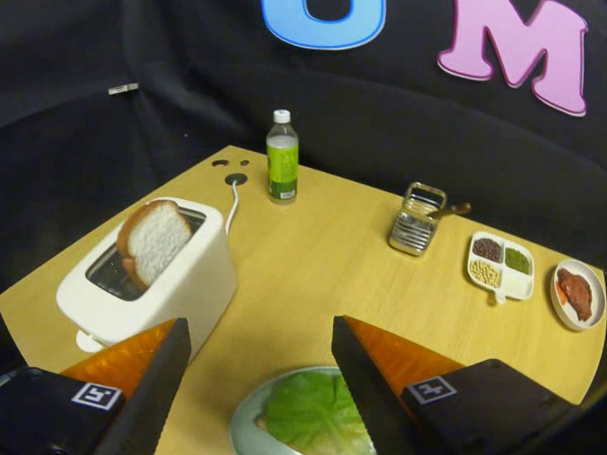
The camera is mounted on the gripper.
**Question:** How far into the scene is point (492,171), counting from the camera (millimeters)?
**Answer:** Roughly 551 millimeters from the viewpoint.

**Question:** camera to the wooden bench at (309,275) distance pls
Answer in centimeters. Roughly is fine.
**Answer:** Close to 47 centimeters.

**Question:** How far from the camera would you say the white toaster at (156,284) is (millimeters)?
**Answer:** Maybe 245 millimeters.

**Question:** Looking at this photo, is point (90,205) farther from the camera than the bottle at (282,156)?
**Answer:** Yep.

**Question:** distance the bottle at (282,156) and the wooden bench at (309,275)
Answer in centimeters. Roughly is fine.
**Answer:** It's about 25 centimeters.

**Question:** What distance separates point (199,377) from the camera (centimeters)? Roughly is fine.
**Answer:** Maybe 32 centimeters.

